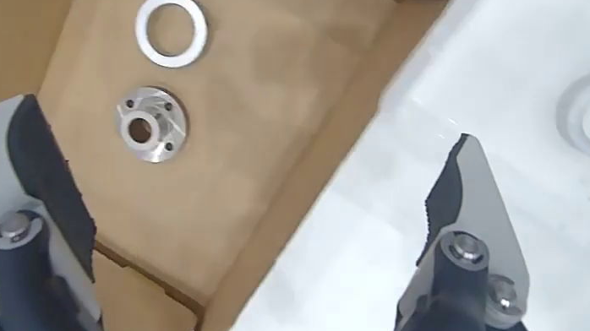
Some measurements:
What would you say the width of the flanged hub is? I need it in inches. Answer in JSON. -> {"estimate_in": 1.9}
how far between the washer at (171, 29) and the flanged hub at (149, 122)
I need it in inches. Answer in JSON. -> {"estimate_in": 2.6}
